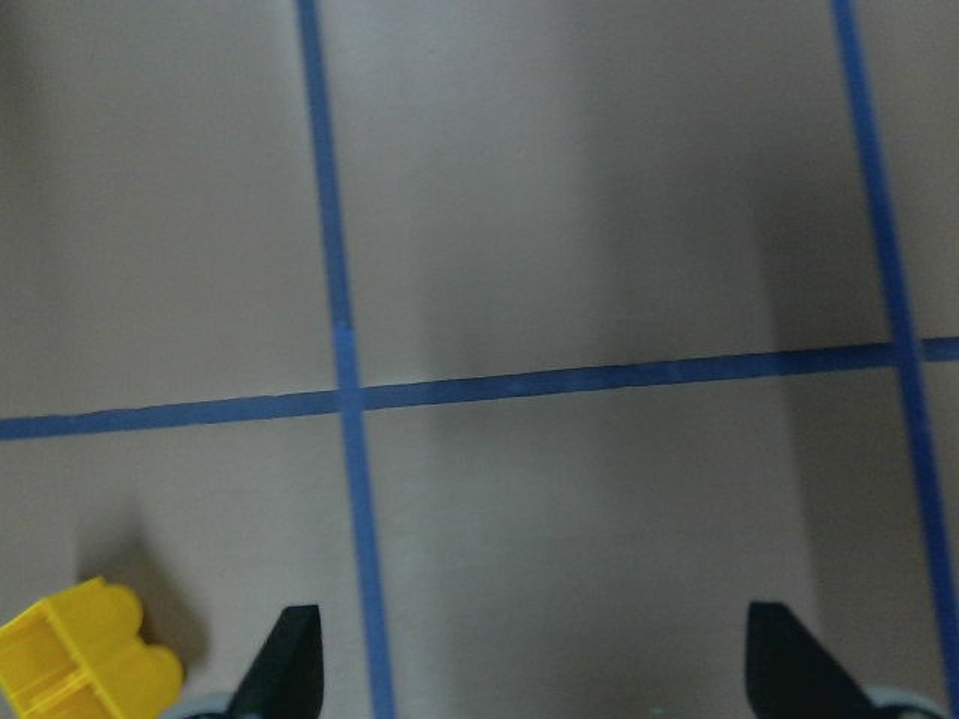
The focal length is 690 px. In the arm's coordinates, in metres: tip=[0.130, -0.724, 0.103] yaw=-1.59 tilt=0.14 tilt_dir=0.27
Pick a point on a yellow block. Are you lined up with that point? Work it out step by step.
Yellow block: at (75, 655)
Where the gripper would land: (526, 512)
Offset right in the picture ≈ -0.172 m
Offset up in the picture ≈ -0.051 m
Picture right, in the arm's axes = (cos(yaw), sin(yaw)) = (cos(-1.59), sin(-1.59)) = (-0.019, -1.000)
Picture up, in the arm's axes = (-sin(yaw), cos(yaw)) = (1.000, -0.019)
Move = offset right × picture right + offset up × picture up = -0.172 × (-0.019, -1.000) + (-0.051) × (1.000, -0.019) = (-0.048, 0.173) m
Goal = tip + move = (0.130, -0.724) + (-0.048, 0.173) = (0.082, -0.551) m
Distance to move = √((-0.048)² + 0.173²) = 0.180 m
Lined up (within 0.02 m)? 0.180 ≥ 0.02, so no
